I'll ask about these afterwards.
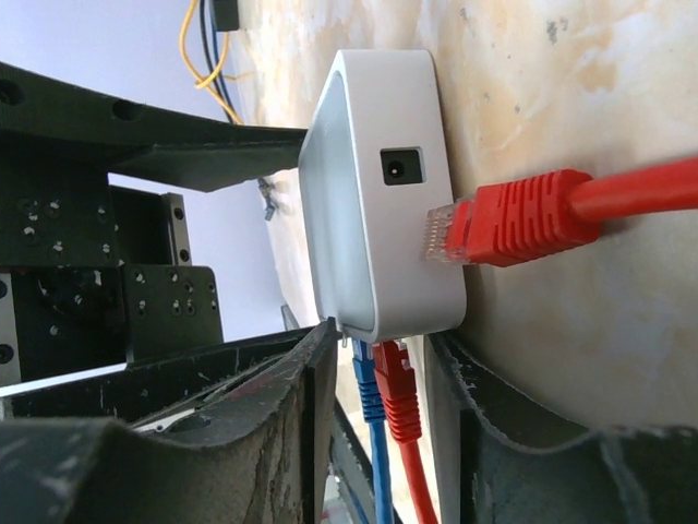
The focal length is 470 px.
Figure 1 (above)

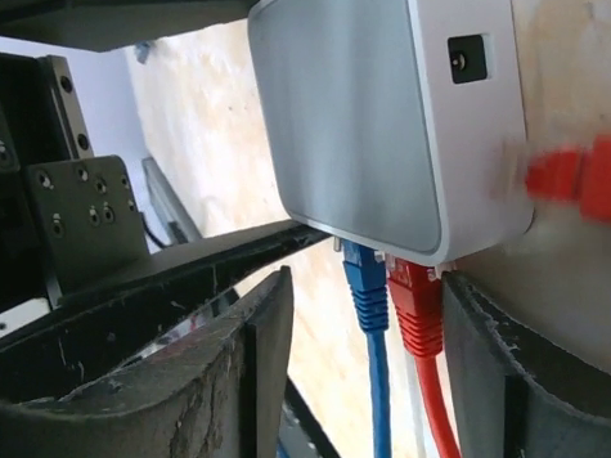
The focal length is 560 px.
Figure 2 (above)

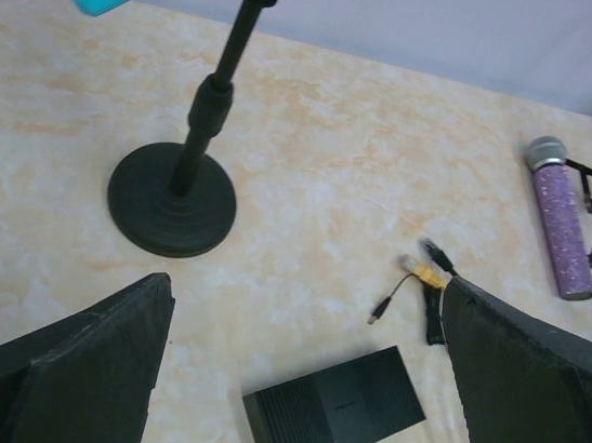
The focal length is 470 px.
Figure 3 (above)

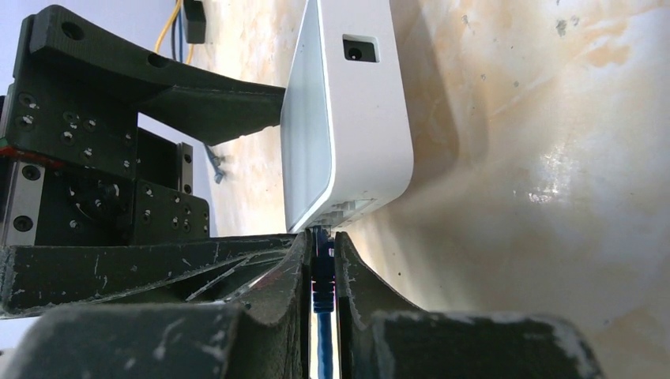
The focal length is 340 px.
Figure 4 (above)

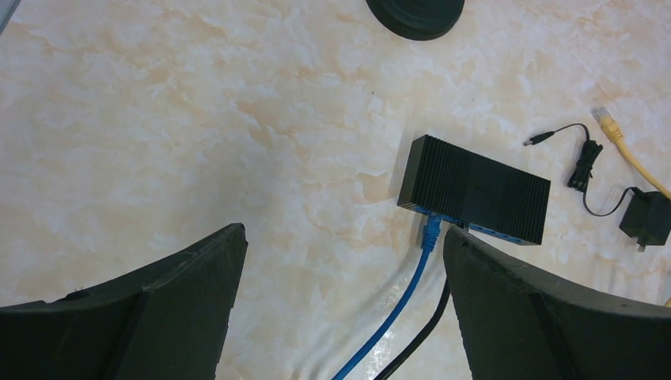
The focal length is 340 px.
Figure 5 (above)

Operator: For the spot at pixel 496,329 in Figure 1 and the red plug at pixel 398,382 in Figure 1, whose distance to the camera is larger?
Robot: The red plug at pixel 398,382 in Figure 1.
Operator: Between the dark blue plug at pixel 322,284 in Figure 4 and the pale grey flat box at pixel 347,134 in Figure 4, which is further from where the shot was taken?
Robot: The dark blue plug, by depth.
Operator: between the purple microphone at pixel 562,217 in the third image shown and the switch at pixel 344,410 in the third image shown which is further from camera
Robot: The purple microphone is further away.
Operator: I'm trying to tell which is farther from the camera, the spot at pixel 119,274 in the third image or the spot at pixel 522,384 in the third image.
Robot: The spot at pixel 119,274 in the third image is the more distant one.
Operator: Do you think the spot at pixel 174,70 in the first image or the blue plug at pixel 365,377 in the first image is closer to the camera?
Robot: The blue plug at pixel 365,377 in the first image is the nearer one.
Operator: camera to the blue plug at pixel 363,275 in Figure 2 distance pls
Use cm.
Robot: Somewhere near 16 centimetres.
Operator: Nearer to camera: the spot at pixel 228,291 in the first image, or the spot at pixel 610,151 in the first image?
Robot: The spot at pixel 610,151 in the first image sits closer.
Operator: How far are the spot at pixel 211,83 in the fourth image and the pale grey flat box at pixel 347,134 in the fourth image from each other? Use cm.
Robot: About 11 centimetres apart.
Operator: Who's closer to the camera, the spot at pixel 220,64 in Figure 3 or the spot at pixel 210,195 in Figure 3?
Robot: Going with the spot at pixel 220,64 in Figure 3.
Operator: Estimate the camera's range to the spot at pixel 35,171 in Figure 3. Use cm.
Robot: The camera is 38 centimetres from the spot at pixel 35,171 in Figure 3.
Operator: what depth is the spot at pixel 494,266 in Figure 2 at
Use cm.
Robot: 13 centimetres.
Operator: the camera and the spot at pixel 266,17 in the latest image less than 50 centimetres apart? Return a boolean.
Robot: True
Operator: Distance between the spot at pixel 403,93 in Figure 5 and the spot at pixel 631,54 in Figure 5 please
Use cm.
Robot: My estimate is 32 centimetres.
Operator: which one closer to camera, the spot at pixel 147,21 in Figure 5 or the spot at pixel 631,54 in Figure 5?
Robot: I'd say the spot at pixel 147,21 in Figure 5.
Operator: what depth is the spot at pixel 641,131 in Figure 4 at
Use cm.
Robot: The camera is 7 centimetres from the spot at pixel 641,131 in Figure 4.
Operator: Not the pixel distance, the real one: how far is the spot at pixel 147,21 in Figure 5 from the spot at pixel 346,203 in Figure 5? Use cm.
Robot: ~23 centimetres
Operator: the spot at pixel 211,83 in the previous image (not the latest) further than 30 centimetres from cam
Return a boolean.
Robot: False
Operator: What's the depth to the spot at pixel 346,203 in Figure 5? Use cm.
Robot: Around 31 centimetres.
